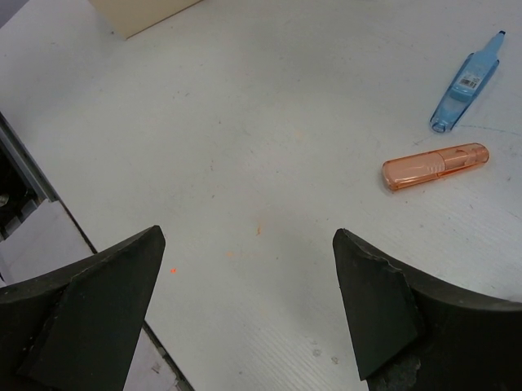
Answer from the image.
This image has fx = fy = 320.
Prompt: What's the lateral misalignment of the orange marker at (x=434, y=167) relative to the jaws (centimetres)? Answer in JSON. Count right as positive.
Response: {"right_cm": 15.2}

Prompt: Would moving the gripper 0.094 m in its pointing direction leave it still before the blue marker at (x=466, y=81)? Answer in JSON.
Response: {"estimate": true}

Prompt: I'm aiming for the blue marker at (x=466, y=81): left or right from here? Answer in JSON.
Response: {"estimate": "right"}

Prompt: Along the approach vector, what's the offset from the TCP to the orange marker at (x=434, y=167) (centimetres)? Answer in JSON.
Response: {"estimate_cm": 11.1}

